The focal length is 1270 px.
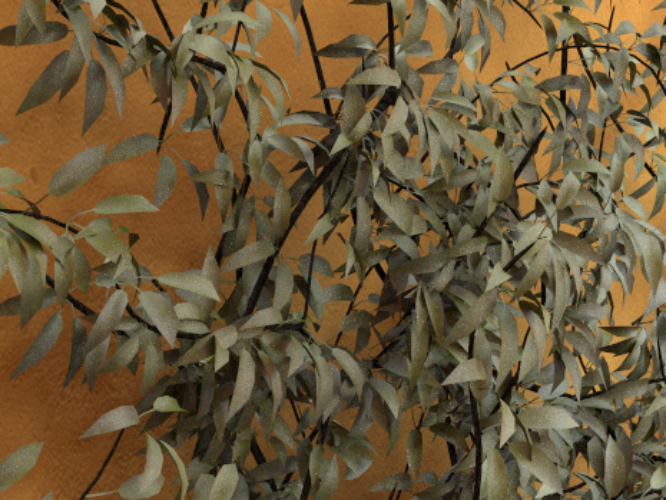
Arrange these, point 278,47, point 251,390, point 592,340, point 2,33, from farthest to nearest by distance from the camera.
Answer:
point 278,47, point 592,340, point 251,390, point 2,33

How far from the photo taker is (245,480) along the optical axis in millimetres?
1608

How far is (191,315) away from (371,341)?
0.67 meters

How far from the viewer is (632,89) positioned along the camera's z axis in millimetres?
2106

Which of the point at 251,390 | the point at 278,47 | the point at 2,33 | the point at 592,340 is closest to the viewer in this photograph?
the point at 2,33

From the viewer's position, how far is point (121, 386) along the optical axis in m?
1.68

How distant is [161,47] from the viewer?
4.32 ft

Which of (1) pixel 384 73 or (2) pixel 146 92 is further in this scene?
(2) pixel 146 92

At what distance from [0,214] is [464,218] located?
618mm

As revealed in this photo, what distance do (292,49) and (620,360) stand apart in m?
0.92

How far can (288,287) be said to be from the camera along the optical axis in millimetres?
1492

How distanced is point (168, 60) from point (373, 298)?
506 mm

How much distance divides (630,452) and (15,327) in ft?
2.73

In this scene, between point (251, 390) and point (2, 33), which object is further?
point (251, 390)

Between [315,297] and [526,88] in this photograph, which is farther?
[526,88]

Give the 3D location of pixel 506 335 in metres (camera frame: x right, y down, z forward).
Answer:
(0.18, 0.09, 1.36)

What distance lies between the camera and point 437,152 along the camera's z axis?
156cm

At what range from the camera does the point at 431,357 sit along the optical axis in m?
1.61

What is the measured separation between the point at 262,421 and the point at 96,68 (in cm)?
49

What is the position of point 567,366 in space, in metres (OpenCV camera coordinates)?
(0.30, 0.15, 1.63)

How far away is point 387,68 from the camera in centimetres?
154

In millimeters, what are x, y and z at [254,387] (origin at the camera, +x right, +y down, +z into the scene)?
(-92, 159, 1488)

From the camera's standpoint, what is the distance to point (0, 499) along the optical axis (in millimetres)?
1579
